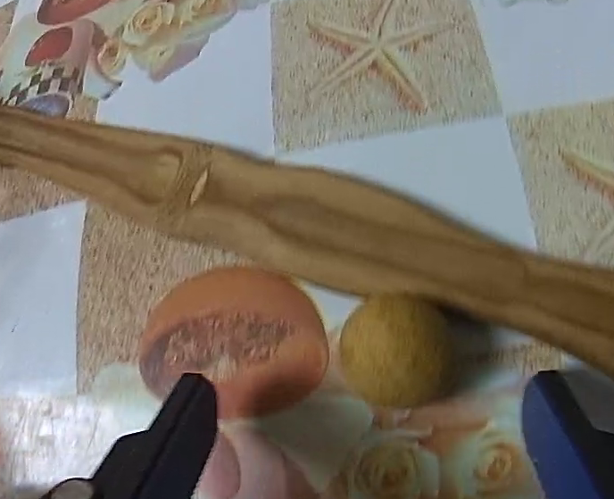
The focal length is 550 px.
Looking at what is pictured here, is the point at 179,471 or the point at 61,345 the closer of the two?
the point at 179,471

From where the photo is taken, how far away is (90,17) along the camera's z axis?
0.20m

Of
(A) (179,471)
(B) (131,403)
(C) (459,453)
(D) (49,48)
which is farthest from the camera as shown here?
(D) (49,48)

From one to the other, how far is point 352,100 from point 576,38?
0.234ft

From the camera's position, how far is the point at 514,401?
0.12m

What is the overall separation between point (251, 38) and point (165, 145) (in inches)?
1.91

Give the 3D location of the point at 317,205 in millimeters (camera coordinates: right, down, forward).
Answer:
(2, -11, 136)

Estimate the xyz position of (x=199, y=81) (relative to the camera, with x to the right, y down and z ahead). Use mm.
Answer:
(-37, -55, 175)

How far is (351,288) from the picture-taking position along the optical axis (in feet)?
0.42

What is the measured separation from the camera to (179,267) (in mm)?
153

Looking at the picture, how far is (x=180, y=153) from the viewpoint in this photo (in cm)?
15.5

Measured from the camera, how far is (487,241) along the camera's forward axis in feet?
0.41

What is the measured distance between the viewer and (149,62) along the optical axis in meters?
0.18

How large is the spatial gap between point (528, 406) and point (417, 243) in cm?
4.5

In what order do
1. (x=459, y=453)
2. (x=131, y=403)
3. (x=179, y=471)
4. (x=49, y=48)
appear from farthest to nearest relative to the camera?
(x=49, y=48), (x=131, y=403), (x=459, y=453), (x=179, y=471)

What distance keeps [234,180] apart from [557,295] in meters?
0.09

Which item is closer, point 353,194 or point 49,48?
point 353,194

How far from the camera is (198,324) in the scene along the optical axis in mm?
146

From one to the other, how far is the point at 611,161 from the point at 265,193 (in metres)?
0.09

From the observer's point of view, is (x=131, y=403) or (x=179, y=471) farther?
(x=131, y=403)

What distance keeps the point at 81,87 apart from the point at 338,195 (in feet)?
0.39

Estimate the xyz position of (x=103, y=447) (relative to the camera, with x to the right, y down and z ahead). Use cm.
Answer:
(-5.9, 5.6, 14.2)

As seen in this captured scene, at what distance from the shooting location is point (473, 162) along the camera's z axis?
14.1 centimetres
